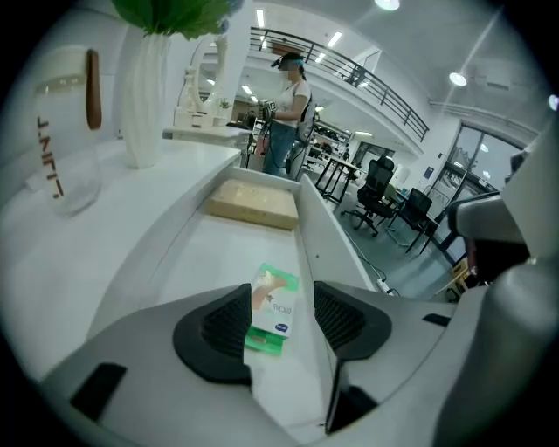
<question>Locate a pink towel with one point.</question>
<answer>not visible</answer>
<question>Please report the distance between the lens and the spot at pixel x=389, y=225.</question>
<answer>approximately 239 cm</answer>
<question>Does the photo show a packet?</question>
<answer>yes</answer>
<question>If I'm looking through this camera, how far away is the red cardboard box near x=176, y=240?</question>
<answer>not in this picture</answer>
